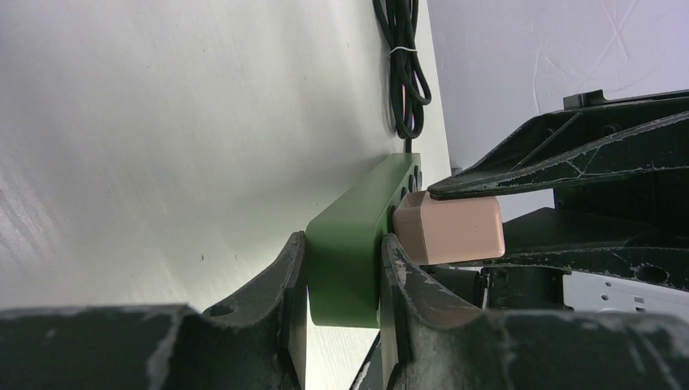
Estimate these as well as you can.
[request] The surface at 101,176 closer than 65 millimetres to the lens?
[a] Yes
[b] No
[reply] b
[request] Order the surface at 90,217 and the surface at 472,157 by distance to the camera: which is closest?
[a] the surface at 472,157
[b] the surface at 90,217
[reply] b
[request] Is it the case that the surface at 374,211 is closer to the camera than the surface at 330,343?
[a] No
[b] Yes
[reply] b
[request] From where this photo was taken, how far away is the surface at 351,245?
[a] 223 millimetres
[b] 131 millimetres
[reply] b
